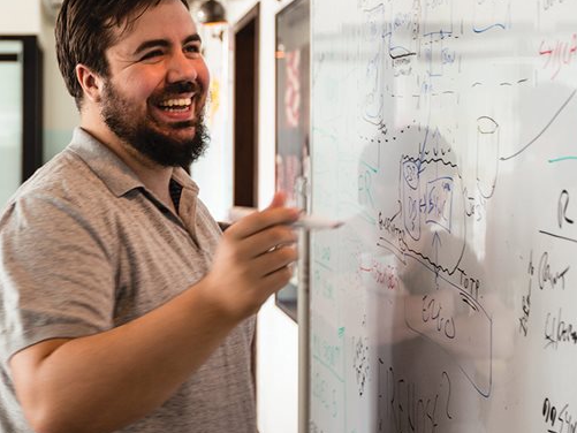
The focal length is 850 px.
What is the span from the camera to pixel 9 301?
1.19m

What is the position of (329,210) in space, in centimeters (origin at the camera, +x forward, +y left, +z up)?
(201, -10, 2)

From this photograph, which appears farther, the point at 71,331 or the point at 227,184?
the point at 227,184

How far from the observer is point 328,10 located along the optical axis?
201cm

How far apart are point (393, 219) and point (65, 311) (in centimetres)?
69

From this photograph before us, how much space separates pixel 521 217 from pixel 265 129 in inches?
131

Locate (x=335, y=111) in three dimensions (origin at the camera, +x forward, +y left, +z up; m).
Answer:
(1.95, -0.11, 0.24)

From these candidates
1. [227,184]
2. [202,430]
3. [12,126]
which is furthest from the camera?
[12,126]

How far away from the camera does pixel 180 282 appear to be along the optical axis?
4.58 feet

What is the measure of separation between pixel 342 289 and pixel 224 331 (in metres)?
0.78

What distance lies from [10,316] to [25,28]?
720cm

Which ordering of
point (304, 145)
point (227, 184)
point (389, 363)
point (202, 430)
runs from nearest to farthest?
point (202, 430) < point (389, 363) < point (304, 145) < point (227, 184)

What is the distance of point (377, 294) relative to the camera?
1712 millimetres

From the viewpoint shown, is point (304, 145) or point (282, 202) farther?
point (304, 145)

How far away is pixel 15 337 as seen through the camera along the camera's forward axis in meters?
1.18

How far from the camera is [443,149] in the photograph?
1399 mm

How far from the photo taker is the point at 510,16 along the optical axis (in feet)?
3.88

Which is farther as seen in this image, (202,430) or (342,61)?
(342,61)

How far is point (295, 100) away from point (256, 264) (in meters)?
2.50

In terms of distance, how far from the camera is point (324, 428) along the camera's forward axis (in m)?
2.06

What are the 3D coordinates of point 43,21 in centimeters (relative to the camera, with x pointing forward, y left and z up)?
(835, 246, 196)

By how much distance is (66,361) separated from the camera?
1132 millimetres

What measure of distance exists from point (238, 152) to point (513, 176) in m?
4.05
